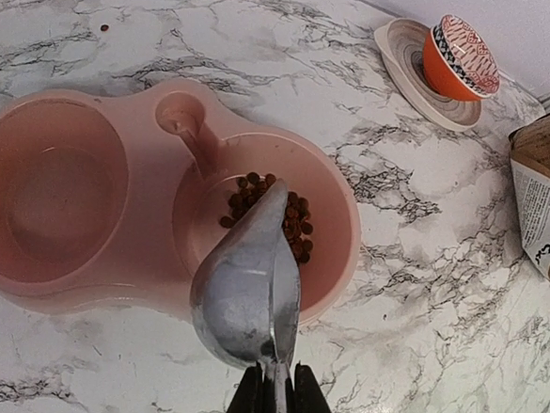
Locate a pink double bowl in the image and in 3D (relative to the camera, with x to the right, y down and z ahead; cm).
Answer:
(148, 264), at (-7.2, 3.3, 16.8)

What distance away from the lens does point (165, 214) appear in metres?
0.179

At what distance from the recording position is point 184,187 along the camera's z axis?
0.636ft

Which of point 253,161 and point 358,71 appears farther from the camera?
point 358,71

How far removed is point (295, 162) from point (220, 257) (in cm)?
14.0

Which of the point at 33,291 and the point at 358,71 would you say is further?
the point at 358,71

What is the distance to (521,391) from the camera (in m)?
0.313

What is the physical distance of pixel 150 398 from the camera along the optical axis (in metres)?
0.187

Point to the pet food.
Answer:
[292, 229]

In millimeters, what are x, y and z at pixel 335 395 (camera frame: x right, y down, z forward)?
(51, 159, 232)

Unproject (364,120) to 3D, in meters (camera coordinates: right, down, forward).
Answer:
(0.095, -0.092, 0.323)

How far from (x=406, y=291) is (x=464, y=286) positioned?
97mm

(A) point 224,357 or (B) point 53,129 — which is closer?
(A) point 224,357

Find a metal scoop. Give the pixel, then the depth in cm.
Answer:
(246,297), 9.7 cm

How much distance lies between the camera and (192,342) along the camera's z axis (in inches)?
8.25

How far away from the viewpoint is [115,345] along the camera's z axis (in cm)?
19.0

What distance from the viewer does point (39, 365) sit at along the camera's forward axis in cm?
16.5

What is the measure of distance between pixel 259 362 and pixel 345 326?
179 mm

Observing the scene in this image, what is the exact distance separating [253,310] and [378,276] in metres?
0.210

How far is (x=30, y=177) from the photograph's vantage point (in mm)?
193
